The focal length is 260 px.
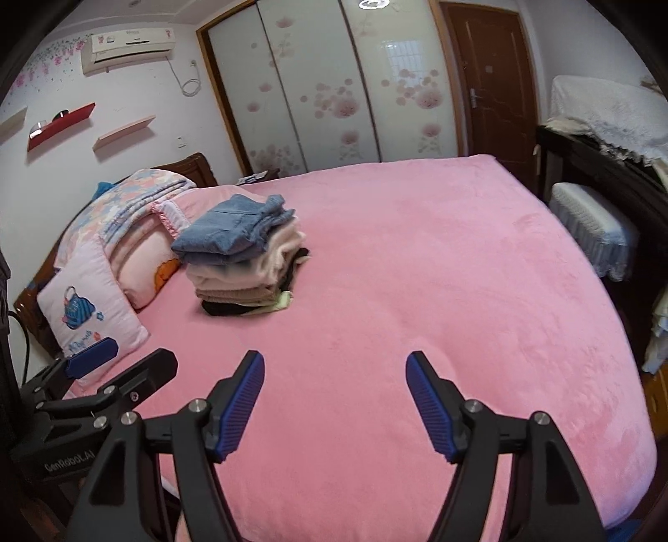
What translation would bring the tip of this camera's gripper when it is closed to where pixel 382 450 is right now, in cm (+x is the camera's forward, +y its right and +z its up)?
(18.3, 6.7, -20.1)

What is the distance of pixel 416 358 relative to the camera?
10.4 cm

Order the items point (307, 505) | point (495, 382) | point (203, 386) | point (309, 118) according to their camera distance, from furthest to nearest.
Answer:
point (309, 118), point (203, 386), point (495, 382), point (307, 505)

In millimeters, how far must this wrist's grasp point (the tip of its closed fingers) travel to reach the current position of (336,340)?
372

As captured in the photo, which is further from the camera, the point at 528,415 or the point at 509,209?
the point at 509,209

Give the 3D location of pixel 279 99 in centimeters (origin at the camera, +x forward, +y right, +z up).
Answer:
(177.6, -48.8, 164.1)

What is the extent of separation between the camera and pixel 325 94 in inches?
66.27

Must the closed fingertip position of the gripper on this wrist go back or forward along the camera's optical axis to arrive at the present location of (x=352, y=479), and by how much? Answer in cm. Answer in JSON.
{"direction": "forward", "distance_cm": 15.9}

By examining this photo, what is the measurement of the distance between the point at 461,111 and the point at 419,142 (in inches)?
19.29

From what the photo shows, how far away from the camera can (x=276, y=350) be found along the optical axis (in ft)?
1.693

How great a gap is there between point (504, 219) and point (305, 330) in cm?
68.8

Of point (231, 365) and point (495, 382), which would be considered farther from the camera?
point (231, 365)

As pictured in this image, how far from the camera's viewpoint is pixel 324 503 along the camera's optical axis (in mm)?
266

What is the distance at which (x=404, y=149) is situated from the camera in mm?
1871

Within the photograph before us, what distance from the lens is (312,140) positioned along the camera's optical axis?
1.999m

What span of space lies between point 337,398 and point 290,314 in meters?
0.251

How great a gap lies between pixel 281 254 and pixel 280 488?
506 mm

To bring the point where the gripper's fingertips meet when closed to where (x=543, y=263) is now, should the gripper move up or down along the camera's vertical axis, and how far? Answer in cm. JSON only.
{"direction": "up", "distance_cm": 9.3}

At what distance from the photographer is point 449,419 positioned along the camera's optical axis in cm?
6.9

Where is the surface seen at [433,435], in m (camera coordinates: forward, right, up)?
(0.076, 0.035, -0.054)

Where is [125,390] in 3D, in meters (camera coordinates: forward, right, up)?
(0.095, -0.113, -0.056)

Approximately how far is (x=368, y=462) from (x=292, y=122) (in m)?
2.383

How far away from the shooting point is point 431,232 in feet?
2.318

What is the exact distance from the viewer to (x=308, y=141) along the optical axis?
6.600ft

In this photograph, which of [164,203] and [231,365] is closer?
[231,365]

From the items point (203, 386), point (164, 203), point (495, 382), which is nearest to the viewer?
point (495, 382)

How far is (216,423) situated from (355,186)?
4.022 feet
